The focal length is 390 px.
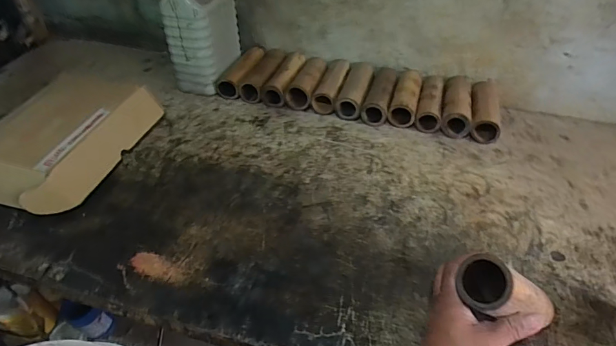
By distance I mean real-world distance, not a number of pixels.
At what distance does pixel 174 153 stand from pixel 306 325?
437mm

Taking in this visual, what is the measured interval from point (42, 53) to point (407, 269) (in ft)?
3.674

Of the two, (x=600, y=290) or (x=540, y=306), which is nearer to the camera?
(x=540, y=306)

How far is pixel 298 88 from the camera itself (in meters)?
0.836

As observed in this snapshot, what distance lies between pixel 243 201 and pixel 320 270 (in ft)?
0.635

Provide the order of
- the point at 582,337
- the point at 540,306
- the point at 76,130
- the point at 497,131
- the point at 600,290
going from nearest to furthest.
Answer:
the point at 540,306 < the point at 582,337 < the point at 600,290 < the point at 76,130 < the point at 497,131

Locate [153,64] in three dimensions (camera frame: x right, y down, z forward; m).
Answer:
(-0.412, -0.288, 1.045)

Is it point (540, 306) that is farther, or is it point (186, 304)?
point (186, 304)

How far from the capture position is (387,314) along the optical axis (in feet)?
1.710

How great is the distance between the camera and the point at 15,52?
3.487ft

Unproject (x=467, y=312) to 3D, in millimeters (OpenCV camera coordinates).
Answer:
(161, 141, 396)

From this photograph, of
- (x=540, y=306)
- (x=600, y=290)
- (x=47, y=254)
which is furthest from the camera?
(x=47, y=254)

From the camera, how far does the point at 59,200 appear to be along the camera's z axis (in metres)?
0.644

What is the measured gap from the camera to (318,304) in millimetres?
533

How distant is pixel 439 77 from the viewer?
3.000ft

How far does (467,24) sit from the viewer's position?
82.0 cm

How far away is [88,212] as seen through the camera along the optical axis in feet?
2.191

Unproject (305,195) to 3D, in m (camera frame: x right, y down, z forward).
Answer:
(-0.005, 0.039, 0.683)

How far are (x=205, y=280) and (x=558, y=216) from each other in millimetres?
566

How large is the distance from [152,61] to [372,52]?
602 mm

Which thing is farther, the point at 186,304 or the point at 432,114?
the point at 432,114

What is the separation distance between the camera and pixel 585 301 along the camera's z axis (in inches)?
20.79

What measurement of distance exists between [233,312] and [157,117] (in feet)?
1.580
